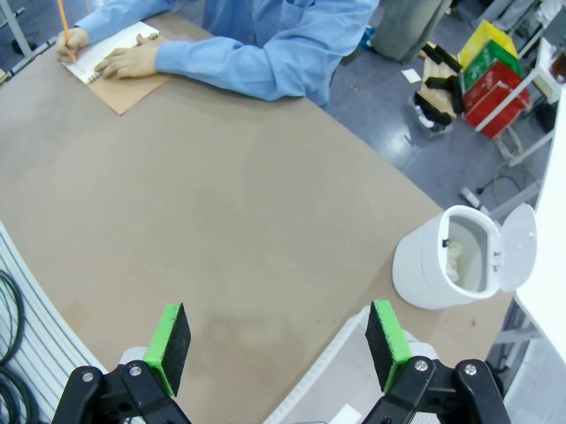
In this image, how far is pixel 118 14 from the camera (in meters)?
0.567

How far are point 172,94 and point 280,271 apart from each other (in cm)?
39.8

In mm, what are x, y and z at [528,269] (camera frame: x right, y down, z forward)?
(308, 63, 319)

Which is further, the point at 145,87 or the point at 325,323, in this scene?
the point at 145,87

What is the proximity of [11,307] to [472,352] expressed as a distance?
94.4cm

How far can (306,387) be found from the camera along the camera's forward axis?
0.383m

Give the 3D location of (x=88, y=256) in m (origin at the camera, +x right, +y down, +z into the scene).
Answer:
(-0.311, 0.059, 0.446)

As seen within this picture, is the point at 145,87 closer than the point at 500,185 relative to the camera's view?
Yes

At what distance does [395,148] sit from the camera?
1722 millimetres

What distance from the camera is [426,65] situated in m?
2.059

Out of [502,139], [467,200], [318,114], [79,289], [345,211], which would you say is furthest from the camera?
[502,139]

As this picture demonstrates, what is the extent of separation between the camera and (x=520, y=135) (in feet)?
6.711

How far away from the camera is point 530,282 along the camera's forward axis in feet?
1.853

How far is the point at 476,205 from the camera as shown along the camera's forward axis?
1.644m

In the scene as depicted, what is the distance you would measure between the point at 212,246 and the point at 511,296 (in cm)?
59.7

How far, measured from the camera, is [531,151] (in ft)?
5.327

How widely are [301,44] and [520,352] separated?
1.894m

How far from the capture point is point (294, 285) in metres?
0.484

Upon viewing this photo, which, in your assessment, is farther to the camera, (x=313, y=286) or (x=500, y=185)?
(x=500, y=185)

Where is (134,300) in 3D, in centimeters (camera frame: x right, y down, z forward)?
(-22.3, 12.1, 43.7)

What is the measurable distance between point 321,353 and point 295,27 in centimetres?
57.3

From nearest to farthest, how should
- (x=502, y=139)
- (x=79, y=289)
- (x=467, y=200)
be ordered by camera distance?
(x=79, y=289)
(x=467, y=200)
(x=502, y=139)

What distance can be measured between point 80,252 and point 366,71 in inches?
78.69
